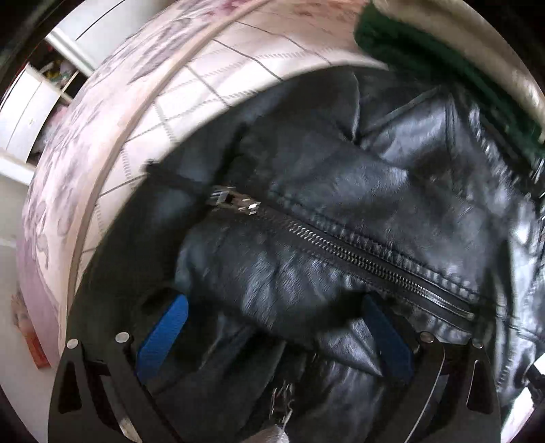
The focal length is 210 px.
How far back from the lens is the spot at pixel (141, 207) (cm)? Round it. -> Approximately 12 cm.
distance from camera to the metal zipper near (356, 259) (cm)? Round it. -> Approximately 9 cm.
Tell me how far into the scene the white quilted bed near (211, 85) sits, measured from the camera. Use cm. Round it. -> Approximately 16 cm.
